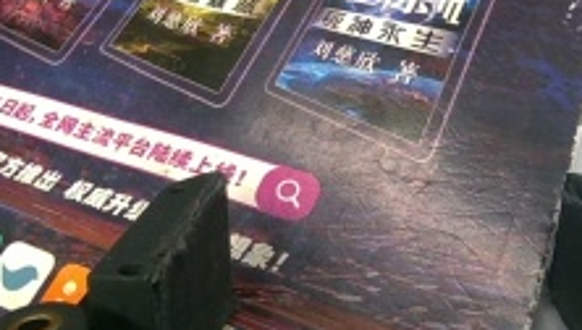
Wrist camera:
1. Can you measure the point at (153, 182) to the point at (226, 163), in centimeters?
roughly 1.7 cm
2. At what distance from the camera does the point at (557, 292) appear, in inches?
roughly 3.5 in
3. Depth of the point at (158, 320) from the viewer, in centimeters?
roughly 6.6 cm
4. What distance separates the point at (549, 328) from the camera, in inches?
roughly 3.6 in
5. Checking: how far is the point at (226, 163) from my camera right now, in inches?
roughly 4.7 in
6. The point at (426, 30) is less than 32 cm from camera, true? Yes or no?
yes
